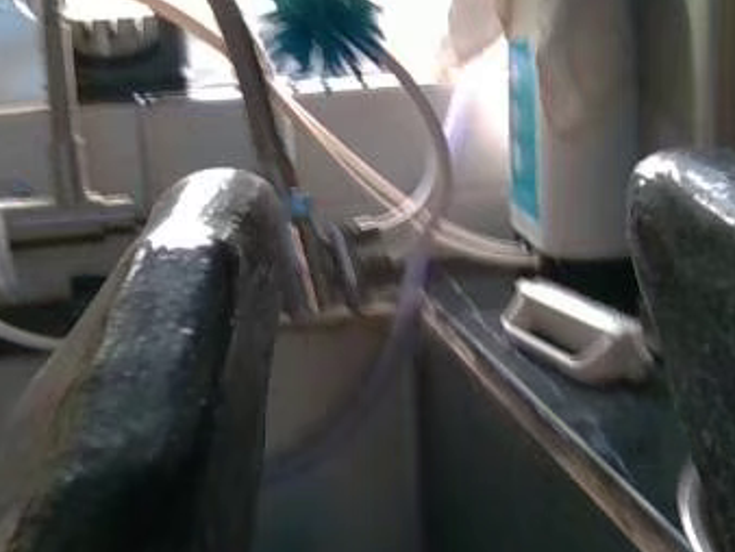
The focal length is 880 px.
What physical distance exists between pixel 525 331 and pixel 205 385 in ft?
1.281

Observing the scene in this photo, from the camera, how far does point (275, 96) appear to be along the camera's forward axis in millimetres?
375

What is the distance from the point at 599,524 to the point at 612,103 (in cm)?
22.2

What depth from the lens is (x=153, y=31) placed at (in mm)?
536

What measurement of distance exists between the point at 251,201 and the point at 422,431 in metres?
0.455

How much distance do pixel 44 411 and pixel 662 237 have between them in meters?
0.062

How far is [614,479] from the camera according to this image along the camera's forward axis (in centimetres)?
30.8

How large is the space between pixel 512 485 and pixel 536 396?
0.129ft

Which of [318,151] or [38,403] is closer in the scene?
[38,403]

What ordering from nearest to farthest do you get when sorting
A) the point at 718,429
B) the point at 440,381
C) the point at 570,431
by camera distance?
the point at 718,429 < the point at 570,431 < the point at 440,381

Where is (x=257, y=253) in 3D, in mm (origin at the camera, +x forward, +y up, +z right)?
(81, 2, -10)

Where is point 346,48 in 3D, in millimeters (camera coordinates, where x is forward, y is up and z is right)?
(385, 102, -9)

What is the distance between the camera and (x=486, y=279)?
0.533 m

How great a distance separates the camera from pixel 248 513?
0.071 meters

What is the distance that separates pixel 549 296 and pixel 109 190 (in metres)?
0.264

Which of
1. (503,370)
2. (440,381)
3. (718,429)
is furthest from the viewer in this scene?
(440,381)

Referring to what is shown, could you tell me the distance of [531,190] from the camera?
500mm

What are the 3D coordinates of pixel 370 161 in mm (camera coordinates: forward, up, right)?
(545, 73, 2)

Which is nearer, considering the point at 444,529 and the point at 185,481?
the point at 185,481

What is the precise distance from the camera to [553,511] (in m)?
0.343

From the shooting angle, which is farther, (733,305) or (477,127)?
(477,127)

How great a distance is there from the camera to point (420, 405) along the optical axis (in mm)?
532

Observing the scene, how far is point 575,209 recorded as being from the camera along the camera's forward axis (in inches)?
18.51
